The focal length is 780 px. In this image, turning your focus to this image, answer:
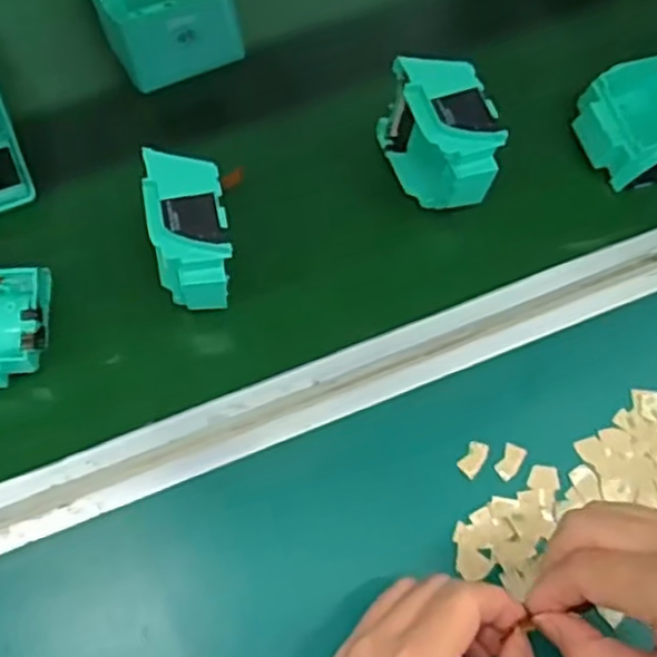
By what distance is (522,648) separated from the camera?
0.34m

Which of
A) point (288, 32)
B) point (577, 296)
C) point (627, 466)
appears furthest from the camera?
point (288, 32)

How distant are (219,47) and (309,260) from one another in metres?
0.15

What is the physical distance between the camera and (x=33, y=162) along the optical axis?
48.8cm

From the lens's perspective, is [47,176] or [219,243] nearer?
[219,243]

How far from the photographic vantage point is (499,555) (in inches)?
16.85

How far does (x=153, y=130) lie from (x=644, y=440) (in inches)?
14.04

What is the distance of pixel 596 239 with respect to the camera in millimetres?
509

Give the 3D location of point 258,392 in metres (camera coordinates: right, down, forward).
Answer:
(-0.041, 0.037, 0.446)

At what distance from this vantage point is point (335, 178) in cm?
52.8

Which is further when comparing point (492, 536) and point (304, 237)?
point (304, 237)

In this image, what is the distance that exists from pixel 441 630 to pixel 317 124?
326 mm

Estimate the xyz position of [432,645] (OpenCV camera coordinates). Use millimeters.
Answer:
(41, 129, 322)

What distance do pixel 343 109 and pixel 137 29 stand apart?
0.14 m

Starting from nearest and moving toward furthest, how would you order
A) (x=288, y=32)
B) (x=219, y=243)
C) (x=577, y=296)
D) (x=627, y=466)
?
(x=219, y=243)
(x=627, y=466)
(x=577, y=296)
(x=288, y=32)

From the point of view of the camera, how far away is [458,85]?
0.45 m

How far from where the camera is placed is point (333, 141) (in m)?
0.52

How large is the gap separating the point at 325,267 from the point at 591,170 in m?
0.18

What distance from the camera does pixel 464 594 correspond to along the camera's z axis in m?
0.34

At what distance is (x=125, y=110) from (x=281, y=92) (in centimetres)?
10.8

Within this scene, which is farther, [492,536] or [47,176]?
[47,176]

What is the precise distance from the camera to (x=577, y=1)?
23.30 inches

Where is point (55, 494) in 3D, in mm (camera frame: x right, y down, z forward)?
(-150, 91, 410)
